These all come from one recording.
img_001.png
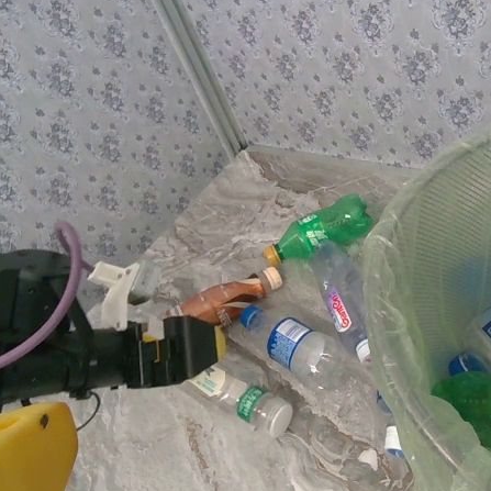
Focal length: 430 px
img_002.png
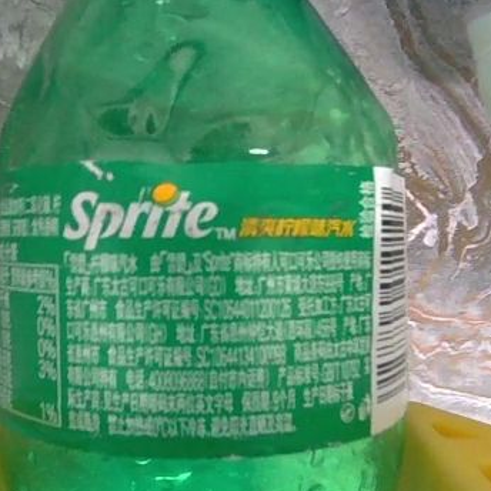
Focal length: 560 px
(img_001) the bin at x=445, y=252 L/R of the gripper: right
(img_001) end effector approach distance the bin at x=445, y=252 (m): 0.205
